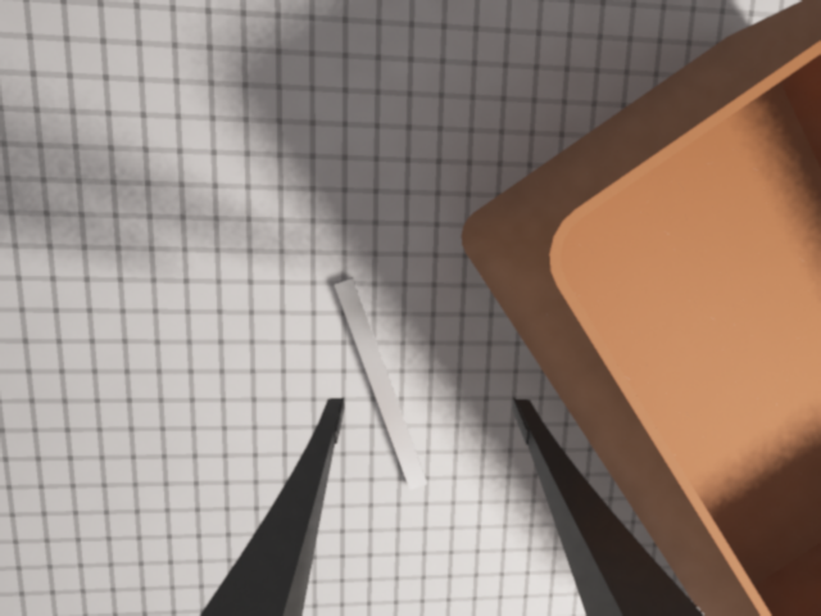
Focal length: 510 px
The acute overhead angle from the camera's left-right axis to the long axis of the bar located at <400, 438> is 71 deg.
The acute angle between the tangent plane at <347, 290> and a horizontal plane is 1 deg.
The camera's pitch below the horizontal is 78 deg.
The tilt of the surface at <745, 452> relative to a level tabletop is 0 deg.
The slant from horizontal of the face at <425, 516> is 0 deg.
